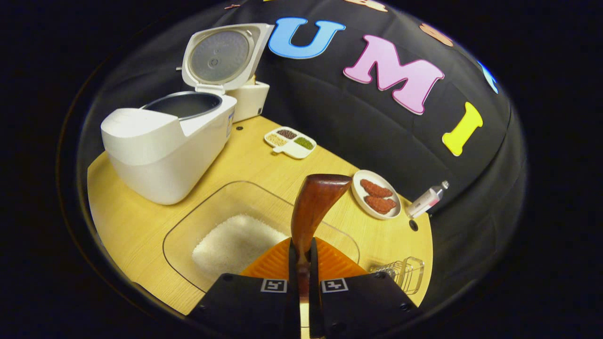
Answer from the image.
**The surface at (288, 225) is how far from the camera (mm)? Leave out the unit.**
281

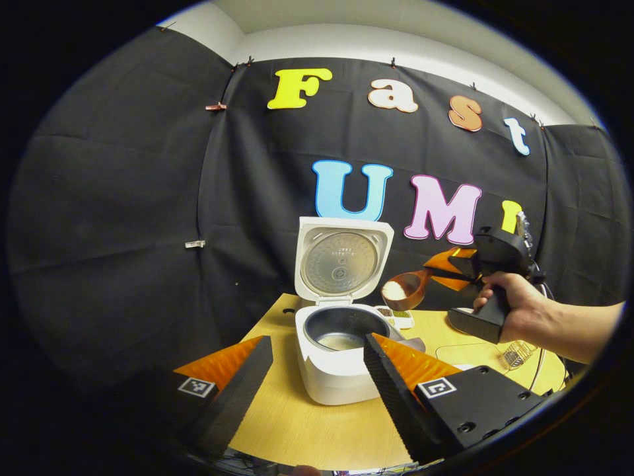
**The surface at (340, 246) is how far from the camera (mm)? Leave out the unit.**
506

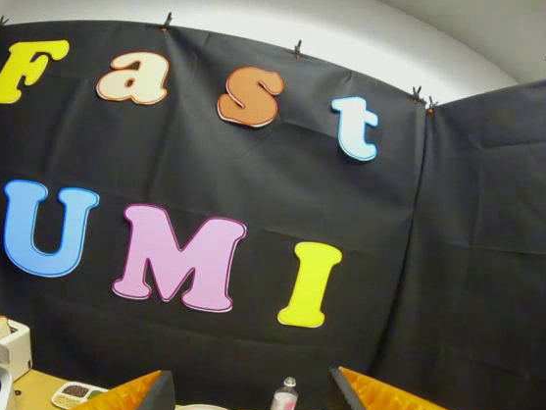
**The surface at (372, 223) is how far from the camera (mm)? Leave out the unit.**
1066

